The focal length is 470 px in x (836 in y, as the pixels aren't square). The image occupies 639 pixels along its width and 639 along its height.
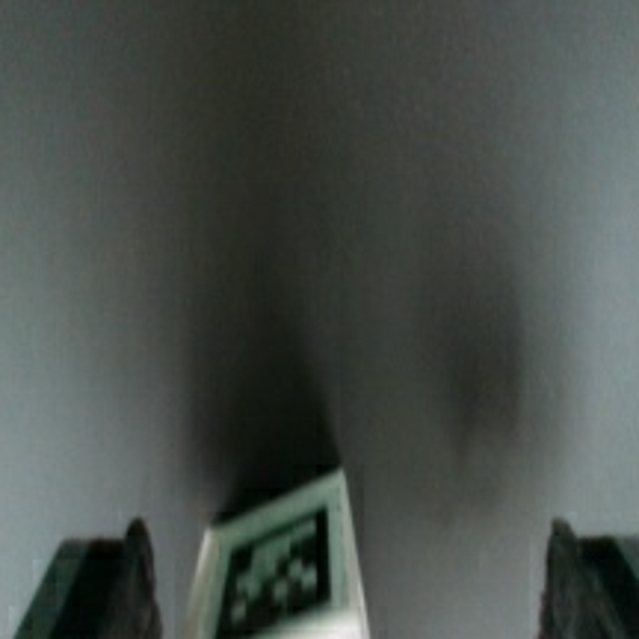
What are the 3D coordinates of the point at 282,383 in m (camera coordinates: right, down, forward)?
(-0.008, 0.008, 0.098)

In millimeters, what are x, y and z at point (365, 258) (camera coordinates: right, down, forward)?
(9, -7, 95)

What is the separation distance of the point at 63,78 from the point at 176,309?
32mm

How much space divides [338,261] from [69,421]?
59mm

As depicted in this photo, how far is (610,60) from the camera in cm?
9.1

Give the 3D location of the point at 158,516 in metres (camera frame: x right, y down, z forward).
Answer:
(-0.035, 0.024, 0.101)

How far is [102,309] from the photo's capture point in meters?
0.096

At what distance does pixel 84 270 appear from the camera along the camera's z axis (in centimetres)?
9.5

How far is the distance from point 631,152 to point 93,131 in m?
0.106

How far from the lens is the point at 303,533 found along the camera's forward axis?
0.294 ft

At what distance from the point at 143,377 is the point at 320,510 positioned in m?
0.040

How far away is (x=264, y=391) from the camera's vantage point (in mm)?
98

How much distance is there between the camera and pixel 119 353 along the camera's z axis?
3.81 inches

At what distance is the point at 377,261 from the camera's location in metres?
0.095

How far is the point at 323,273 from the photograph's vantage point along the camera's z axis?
0.095 meters

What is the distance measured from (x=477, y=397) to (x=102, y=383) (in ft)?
0.257

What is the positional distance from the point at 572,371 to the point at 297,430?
5.8 centimetres

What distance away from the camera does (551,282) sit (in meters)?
0.096
